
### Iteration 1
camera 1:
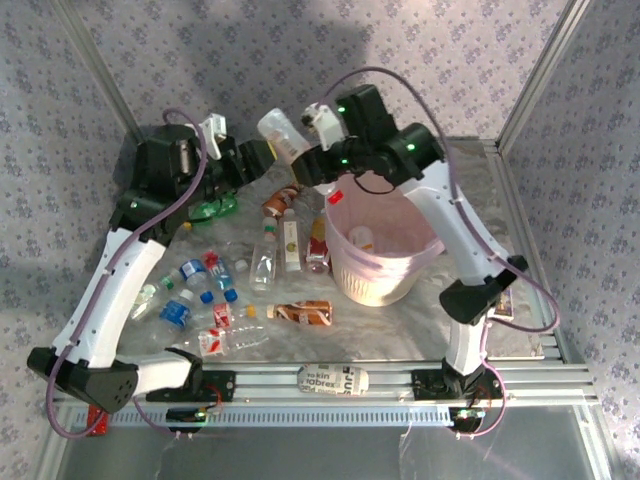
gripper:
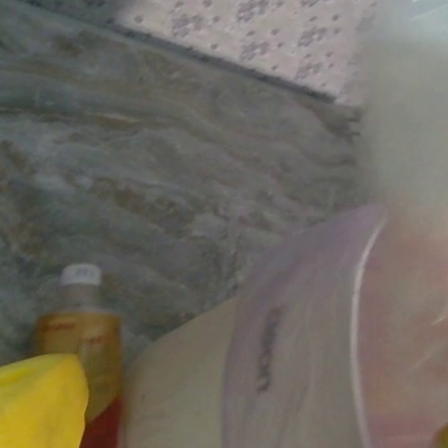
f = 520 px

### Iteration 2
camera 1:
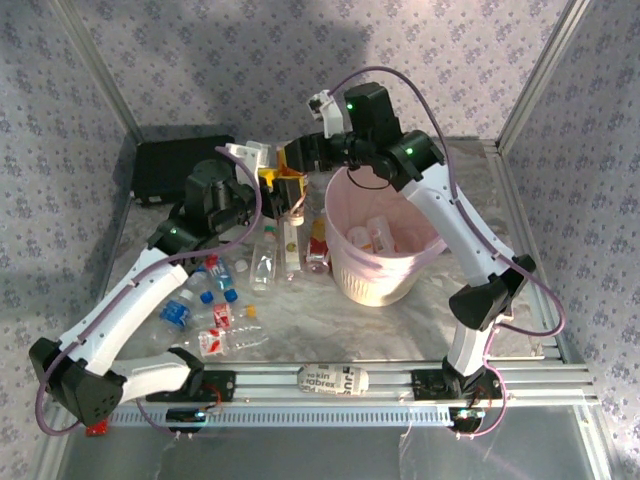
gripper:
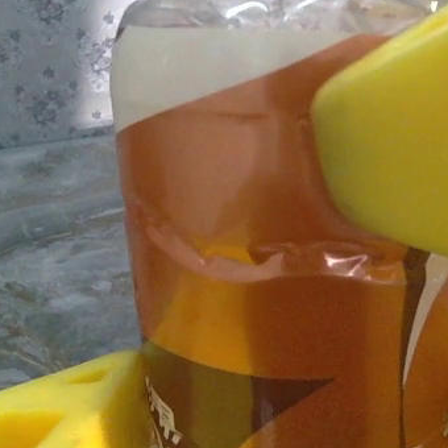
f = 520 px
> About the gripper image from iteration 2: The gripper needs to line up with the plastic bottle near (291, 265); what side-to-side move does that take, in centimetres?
left 0.2 cm
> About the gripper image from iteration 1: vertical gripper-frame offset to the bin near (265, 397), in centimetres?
down 14.9 cm
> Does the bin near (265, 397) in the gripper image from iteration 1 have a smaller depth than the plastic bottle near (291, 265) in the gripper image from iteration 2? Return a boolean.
false
